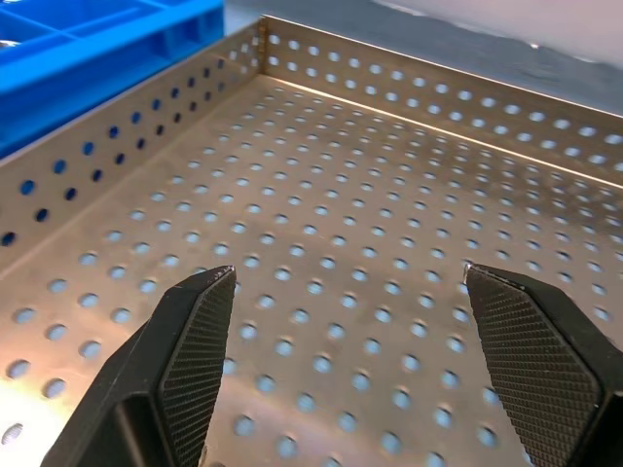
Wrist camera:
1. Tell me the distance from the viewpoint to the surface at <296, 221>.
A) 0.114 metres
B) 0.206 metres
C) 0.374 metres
B
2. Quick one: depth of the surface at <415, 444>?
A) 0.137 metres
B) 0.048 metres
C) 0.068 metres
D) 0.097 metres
A
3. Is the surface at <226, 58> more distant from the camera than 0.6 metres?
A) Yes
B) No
B
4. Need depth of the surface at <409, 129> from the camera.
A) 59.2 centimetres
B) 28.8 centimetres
B
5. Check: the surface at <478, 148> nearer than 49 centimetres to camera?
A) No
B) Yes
B
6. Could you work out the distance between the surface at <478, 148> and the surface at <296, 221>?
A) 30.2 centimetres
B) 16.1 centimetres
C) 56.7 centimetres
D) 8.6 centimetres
B
